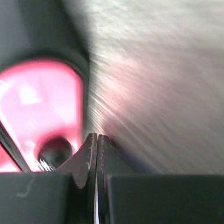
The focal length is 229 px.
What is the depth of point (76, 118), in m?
0.147
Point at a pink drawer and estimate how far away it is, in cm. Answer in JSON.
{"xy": [38, 97], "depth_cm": 12.1}
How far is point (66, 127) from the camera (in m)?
0.150
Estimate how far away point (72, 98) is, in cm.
13.1
